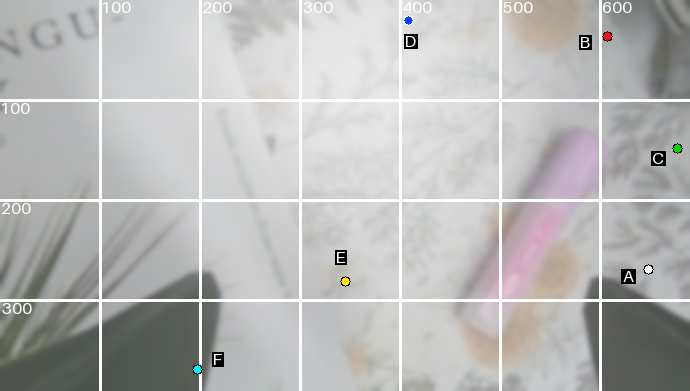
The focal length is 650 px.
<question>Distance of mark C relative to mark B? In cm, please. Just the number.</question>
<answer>7.5</answer>
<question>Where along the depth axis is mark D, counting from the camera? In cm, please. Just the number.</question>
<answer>33.5</answer>
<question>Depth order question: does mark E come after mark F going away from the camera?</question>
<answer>yes</answer>
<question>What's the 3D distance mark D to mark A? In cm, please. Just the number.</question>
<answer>19.0</answer>
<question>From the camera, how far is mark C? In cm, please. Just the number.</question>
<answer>35.3</answer>
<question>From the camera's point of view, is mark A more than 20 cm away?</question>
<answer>yes</answer>
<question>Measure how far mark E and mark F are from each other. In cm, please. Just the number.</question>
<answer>18.7</answer>
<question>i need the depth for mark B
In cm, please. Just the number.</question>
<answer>35.1</answer>
